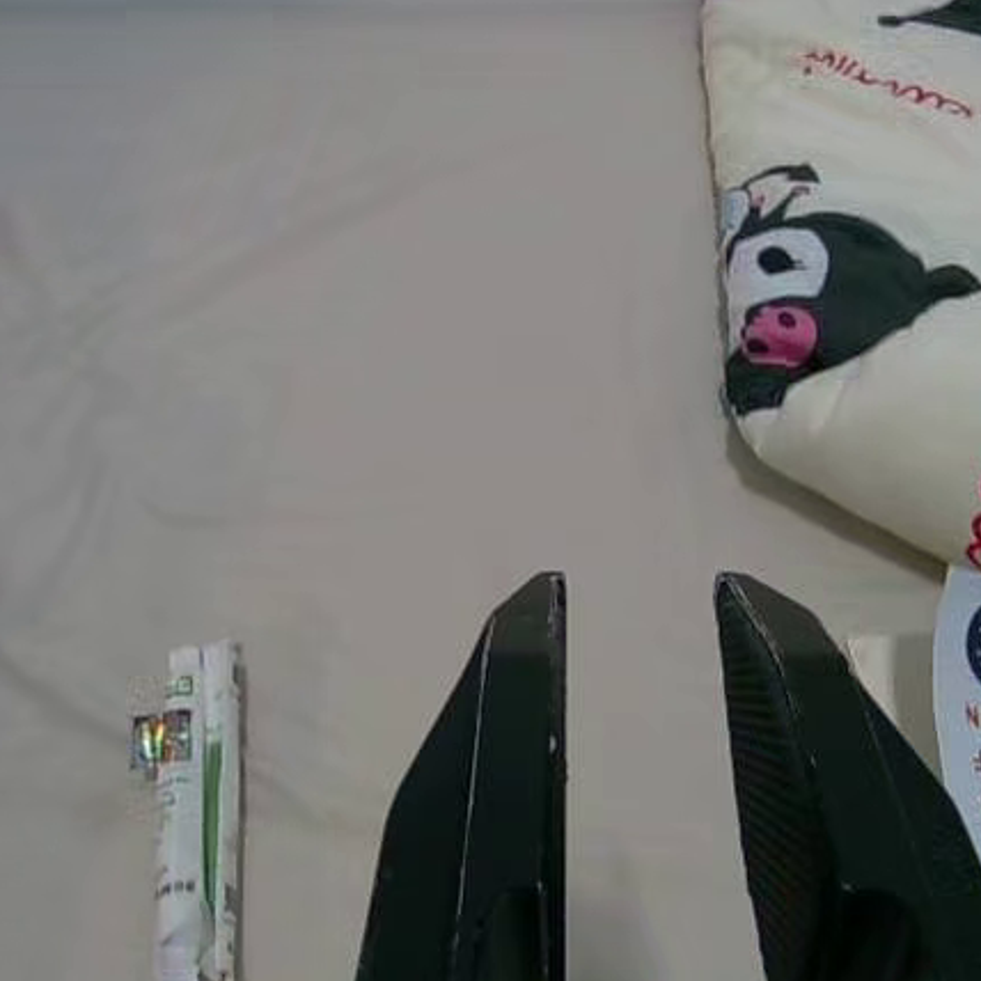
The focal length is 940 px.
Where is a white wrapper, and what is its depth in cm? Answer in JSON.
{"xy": [195, 876], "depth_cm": 34.6}
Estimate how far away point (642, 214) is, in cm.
64.9
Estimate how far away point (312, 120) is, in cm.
75.7
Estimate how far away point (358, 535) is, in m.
0.471
